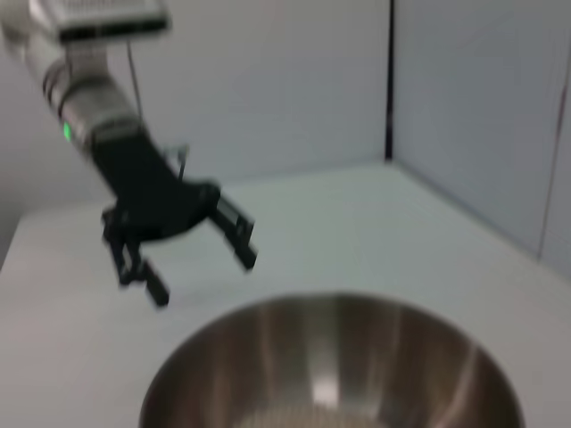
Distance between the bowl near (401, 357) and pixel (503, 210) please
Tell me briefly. Straight line: 13.3 inches.
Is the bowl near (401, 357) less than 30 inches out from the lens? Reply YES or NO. YES
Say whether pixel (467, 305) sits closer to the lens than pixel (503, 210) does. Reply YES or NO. YES
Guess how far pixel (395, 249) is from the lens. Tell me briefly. It's roughly 24.7 inches from the lens.
